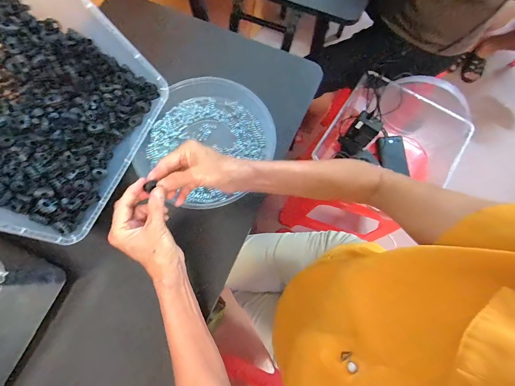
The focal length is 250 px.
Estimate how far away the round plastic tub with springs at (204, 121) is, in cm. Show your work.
Edges: (242, 85), (181, 207)
Actual size ≈ 23.8 cm
Size in the image = √((242 − 181)² + (207 − 85)²) = 136 px
Depth = focal length × actual size / size in the image = 250 × 23.8 / 136 = 43.8 cm
